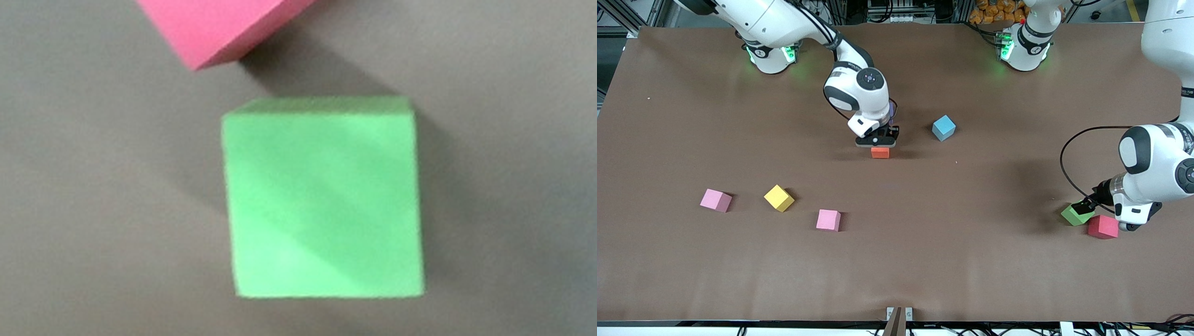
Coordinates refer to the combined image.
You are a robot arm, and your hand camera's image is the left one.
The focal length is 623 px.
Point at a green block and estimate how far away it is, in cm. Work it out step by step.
Location: (324, 201)
Edges: (226, 204), (418, 193)
Apparent size = sqrt((418 - 226)**2 + (204 - 193)**2) = 192 px
True size ~ 6.0 cm
Distance = focal length * true size / apparent size = 623 * 6.0 / 192 = 19.5 cm
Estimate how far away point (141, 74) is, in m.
0.248
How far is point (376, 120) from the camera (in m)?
0.188
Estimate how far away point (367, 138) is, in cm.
18.9
